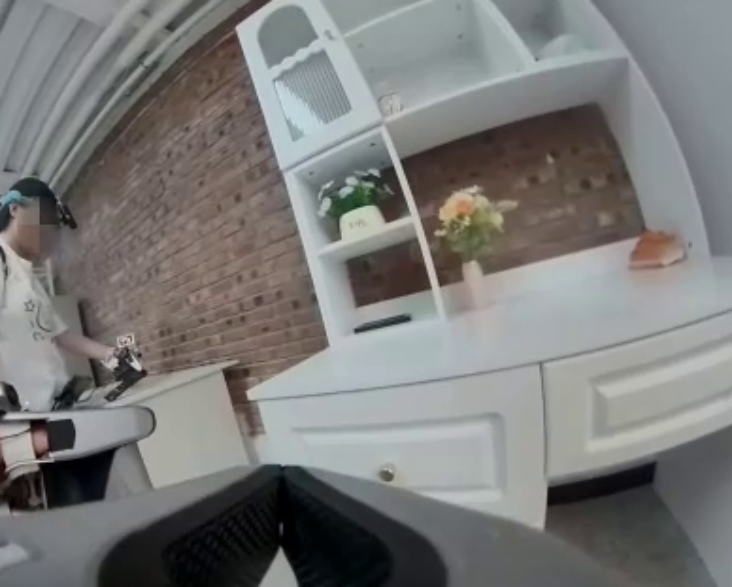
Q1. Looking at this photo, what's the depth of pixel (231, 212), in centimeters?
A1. 114.8cm

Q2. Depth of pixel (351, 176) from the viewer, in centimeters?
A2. 79.1cm

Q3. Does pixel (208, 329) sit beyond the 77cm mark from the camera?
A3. Yes

